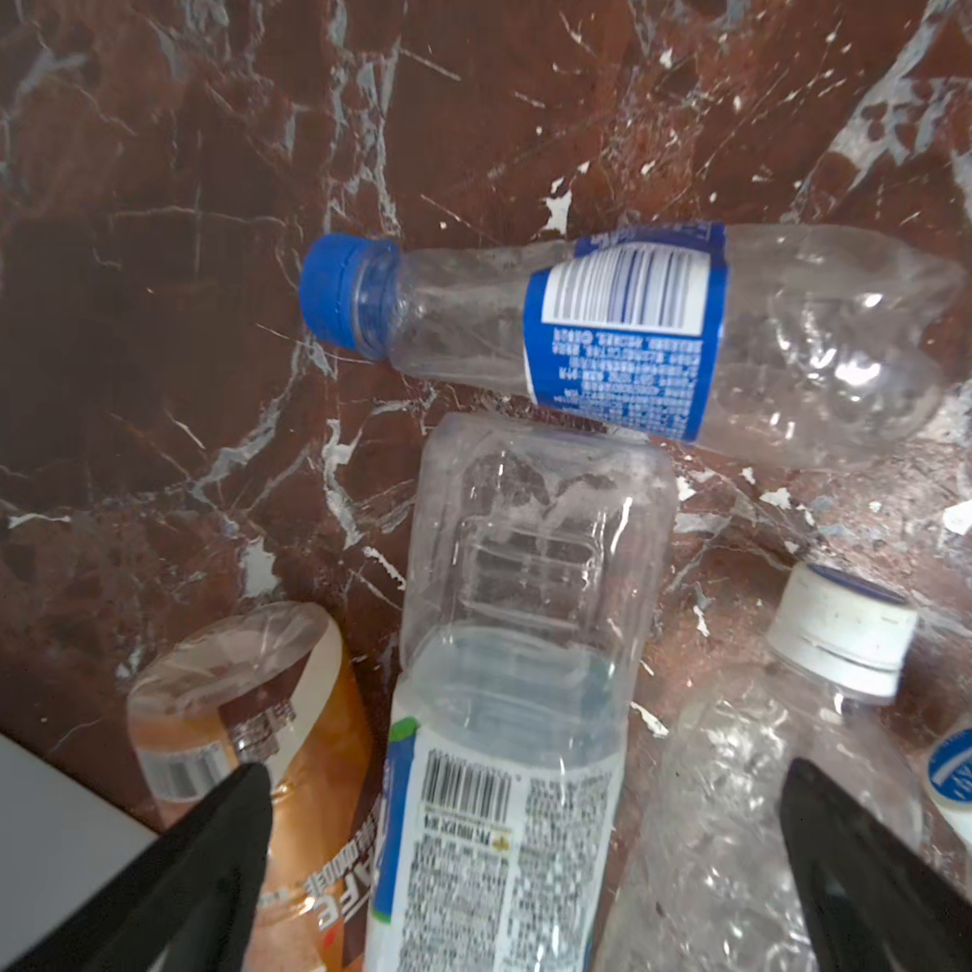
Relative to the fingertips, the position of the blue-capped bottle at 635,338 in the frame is higher.
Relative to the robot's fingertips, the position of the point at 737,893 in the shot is lower.
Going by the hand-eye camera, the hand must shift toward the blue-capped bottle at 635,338 up.
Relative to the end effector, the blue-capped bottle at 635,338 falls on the right.
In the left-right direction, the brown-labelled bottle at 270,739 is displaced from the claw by 2.6 inches to the left.
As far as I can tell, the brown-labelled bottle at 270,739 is 5.6 inches from the camera.
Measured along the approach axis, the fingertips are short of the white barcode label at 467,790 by 0.9 inches.
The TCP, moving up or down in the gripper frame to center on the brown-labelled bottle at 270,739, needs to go 1.3 inches down.
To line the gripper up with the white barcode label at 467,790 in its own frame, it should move 0.5 inches to the left and 1.2 inches down.
